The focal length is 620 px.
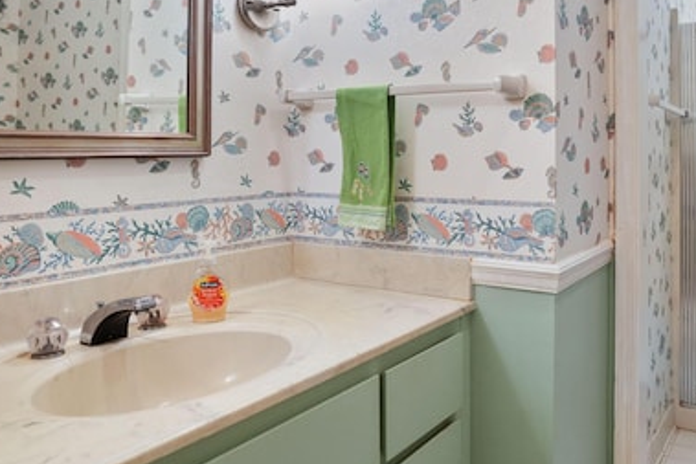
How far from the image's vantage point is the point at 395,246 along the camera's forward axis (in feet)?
5.43

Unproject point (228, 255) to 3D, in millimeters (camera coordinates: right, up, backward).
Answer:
(-299, -58, -1683)

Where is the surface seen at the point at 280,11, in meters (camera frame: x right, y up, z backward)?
(-0.19, 0.63, -1.78)

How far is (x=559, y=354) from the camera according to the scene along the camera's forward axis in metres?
1.45

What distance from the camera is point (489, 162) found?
1485 mm

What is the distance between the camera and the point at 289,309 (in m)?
1.53

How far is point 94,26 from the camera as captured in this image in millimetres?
1379

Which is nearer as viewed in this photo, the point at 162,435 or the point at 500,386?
the point at 162,435

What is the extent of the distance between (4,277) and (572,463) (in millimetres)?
1334

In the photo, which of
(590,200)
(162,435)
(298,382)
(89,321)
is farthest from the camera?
(590,200)

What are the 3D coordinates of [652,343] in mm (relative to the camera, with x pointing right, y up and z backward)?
(1183, -438, -2294)

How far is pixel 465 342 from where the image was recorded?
4.96 feet

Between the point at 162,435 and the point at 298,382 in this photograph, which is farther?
the point at 298,382

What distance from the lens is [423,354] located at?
1347 millimetres

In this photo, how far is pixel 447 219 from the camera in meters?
1.57

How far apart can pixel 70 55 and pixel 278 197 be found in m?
0.67

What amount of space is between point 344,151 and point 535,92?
53cm

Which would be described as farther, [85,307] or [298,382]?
[85,307]

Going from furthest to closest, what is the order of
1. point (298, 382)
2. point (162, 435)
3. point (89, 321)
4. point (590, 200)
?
point (590, 200) > point (89, 321) > point (298, 382) > point (162, 435)

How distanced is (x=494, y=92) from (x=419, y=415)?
0.75 m

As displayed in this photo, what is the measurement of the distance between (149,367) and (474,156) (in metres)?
0.85

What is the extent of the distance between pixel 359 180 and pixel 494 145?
0.37m

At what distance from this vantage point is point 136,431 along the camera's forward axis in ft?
2.87
